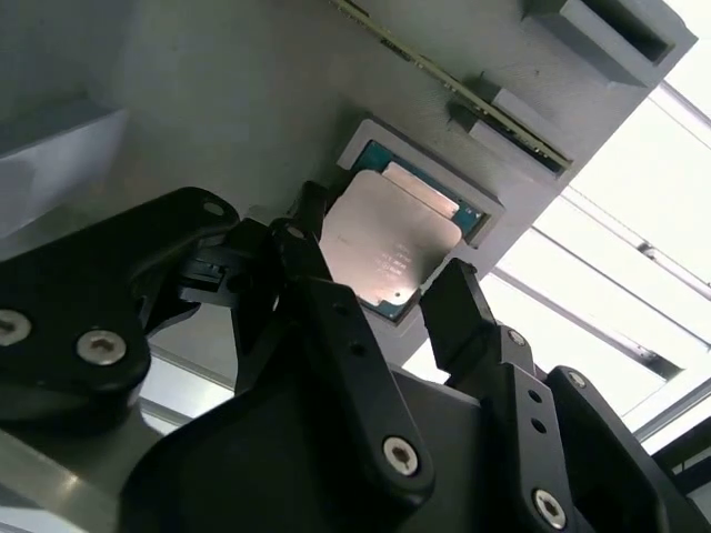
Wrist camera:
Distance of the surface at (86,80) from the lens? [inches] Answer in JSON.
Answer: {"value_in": 5.5}
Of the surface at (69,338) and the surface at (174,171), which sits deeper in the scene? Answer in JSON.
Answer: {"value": "surface at (174,171)"}
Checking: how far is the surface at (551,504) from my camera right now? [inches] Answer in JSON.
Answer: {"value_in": 2.6}
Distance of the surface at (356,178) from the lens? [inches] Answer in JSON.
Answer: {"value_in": 5.5}
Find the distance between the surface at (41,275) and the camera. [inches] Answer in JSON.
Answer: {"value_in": 2.7}
